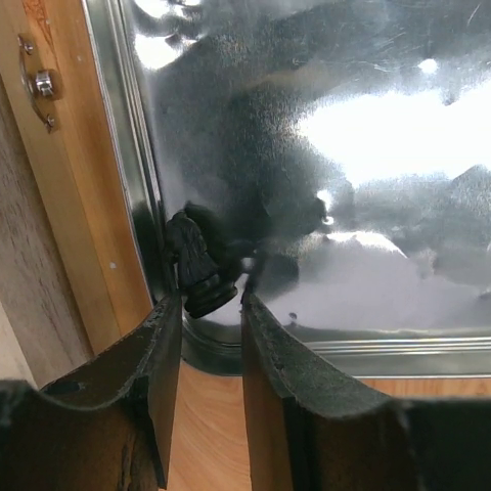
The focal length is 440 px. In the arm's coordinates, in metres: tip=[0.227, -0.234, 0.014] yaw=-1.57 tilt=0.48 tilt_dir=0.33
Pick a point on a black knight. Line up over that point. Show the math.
Black knight: at (195, 256)
Spot straight below the gripper: (211, 301)
Error right in the image ≈ -0.004 m
Error up in the image ≈ 0.019 m
Image right, in the arm's axes = (cos(yaw), sin(yaw)) = (cos(-1.57), sin(-1.57)) = (0.001, -1.000)
Image up, in the arm's axes = (-sin(yaw), cos(yaw)) = (1.000, 0.001)
Move = error right × image right + error up × image up = -0.004 × (0.001, -1.000) + 0.019 × (1.000, 0.001) = (0.019, 0.004) m
Goal = tip + move = (0.227, -0.234) + (0.019, 0.004) = (0.246, -0.230) m
Length of the move = √(0.019² + 0.004²) = 0.019 m
Lined up before the move (within 0.02 m)? 0.019 < 0.02, so yes
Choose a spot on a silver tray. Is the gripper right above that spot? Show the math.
Silver tray: at (439, 205)
Spot straight below the gripper: (211, 301)
Error right in the image ≈ 0.066 m
Error up in the image ≈ 0.038 m
Image right, in the arm's axes = (cos(yaw), sin(yaw)) = (cos(-1.57), sin(-1.57)) = (0.001, -1.000)
Image up, in the arm's axes = (-sin(yaw), cos(yaw)) = (1.000, 0.001)
Move = error right × image right + error up × image up = 0.066 × (0.001, -1.000) + 0.038 × (1.000, 0.001) = (0.038, -0.066) m
Goal = tip + move = (0.227, -0.234) + (0.038, -0.066) = (0.265, -0.300) m
Length of the move = √(0.038² + (-0.066)²) = 0.076 m
Lined up (within 0.02 m)? 0.076 ≥ 0.02, so no
